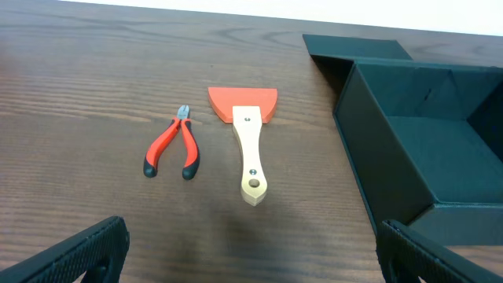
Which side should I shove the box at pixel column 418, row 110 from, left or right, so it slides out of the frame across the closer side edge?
Left

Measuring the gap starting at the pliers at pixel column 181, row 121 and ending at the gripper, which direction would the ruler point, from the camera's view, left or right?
Right

